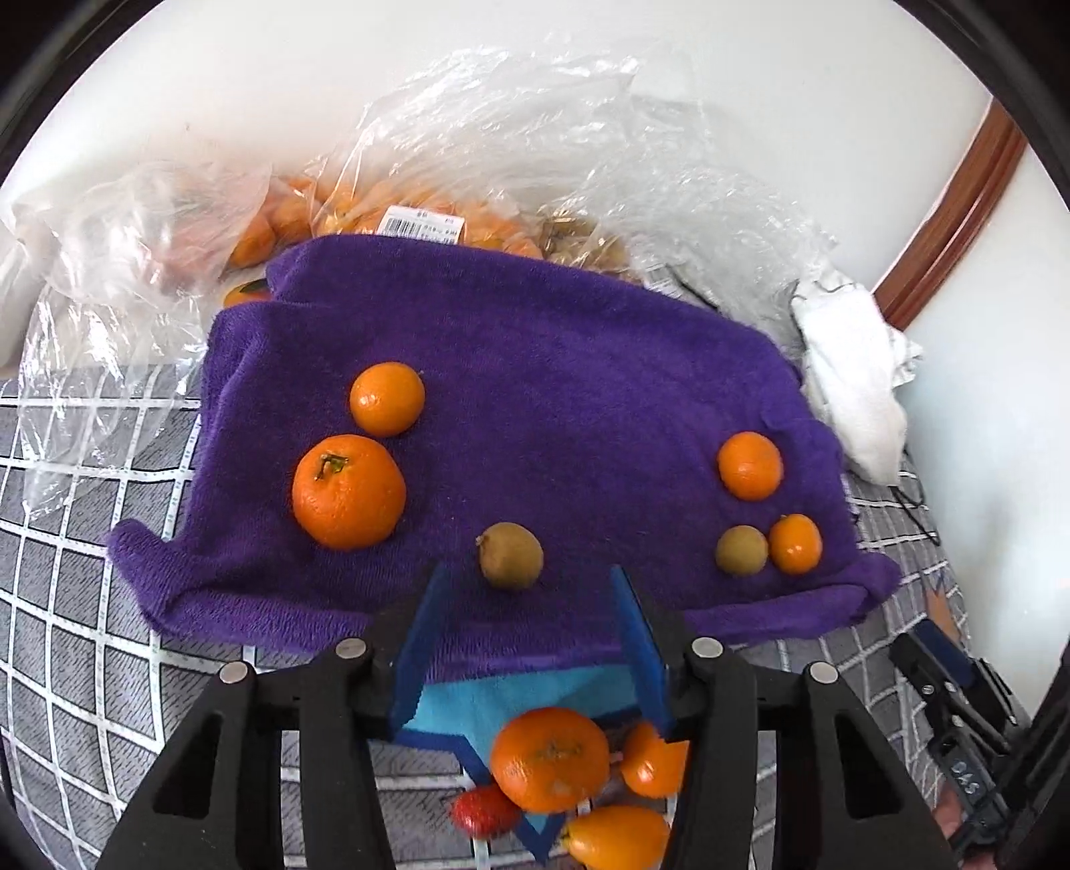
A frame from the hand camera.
farther target (the purple terry towel, the brownish-green round fruit): The purple terry towel.
camera-to-large tangerine distance: 13 centimetres.
